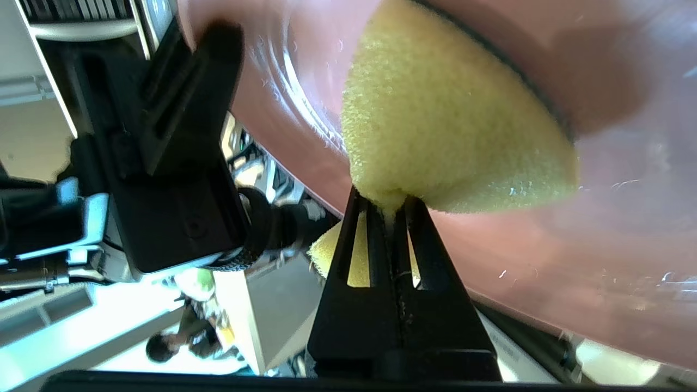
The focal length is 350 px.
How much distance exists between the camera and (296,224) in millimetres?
572

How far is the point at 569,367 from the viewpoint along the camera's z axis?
485mm

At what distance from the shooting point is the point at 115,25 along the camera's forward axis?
1099 mm

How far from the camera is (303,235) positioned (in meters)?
0.577

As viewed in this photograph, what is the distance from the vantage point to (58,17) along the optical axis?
1.018m

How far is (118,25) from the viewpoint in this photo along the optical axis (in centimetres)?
110.5

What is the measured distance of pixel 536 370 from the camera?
1.359 ft

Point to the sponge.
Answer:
[435, 126]
